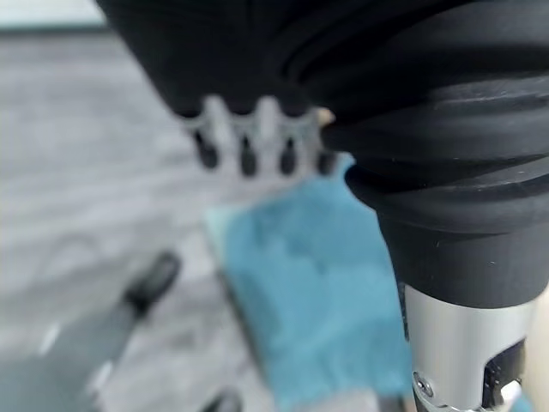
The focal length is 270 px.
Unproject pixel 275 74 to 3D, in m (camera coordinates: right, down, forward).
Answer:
(-0.001, -0.045, 0.082)

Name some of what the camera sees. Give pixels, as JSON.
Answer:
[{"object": "blue cushion", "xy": [317, 291]}]

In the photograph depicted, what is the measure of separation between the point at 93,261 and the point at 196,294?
0.223 m

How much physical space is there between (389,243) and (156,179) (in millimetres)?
650

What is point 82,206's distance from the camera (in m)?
0.594

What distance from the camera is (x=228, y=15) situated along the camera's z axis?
65mm

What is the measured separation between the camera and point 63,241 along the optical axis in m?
0.565

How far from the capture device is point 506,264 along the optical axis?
0.079 metres

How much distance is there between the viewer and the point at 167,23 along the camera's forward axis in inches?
2.67

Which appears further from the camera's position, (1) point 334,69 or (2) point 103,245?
(2) point 103,245

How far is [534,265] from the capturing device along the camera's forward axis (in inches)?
3.11

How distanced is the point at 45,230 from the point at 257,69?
68.7 centimetres

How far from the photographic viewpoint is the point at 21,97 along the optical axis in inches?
25.22

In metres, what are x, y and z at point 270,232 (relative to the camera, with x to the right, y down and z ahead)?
(-0.018, 0.020, 0.497)

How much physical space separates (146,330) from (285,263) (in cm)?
32.3

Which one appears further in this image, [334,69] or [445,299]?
[445,299]

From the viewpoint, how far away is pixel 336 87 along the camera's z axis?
6.9 cm

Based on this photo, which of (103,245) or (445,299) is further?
(103,245)
